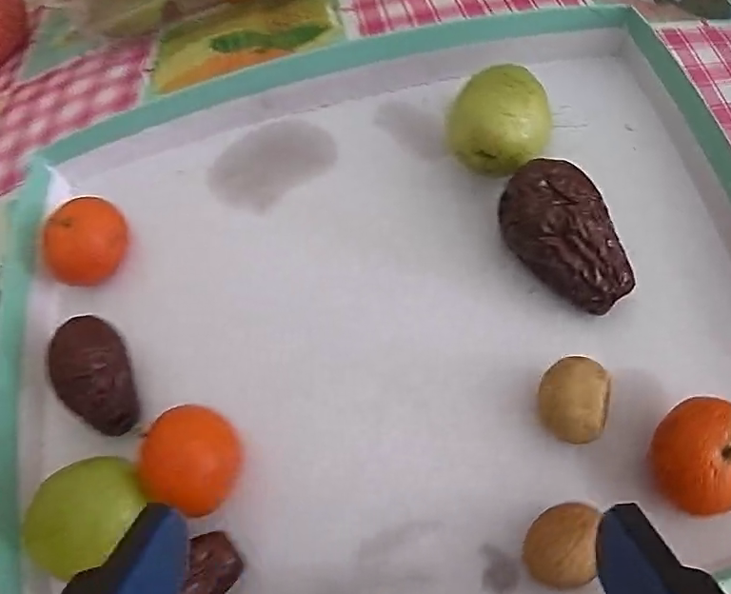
which farther the spot at (259, 66) or the spot at (265, 42):
The spot at (265, 42)
which farther the spot at (103, 225) or the spot at (545, 227):
The spot at (103, 225)
which farther the spot at (212, 14) or the spot at (308, 355):
The spot at (212, 14)
camera range to the spot at (563, 26):
235 millimetres
direct distance the spot at (259, 66)–the spot at (545, 227):
144 millimetres
